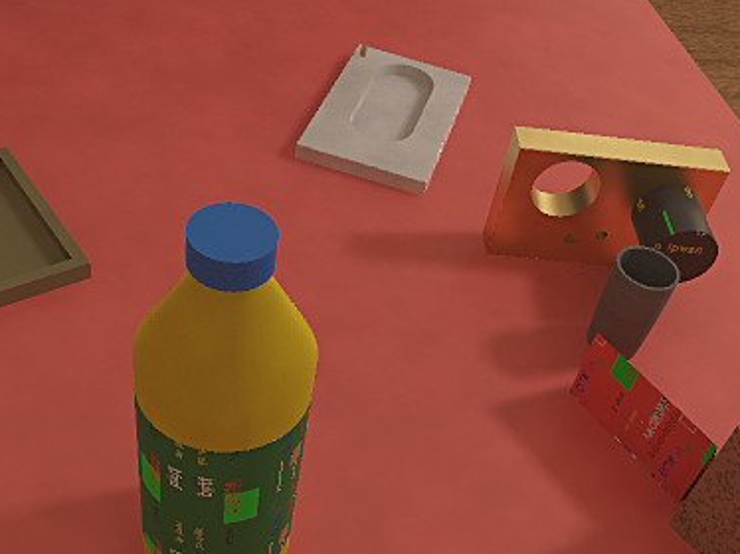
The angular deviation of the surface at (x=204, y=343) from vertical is 29°.
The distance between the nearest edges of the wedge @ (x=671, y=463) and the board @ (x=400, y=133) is 0.181 m.
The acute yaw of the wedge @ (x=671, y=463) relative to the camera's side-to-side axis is 55°.
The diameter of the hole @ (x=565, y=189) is 0.042 m.
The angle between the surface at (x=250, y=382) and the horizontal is 61°.
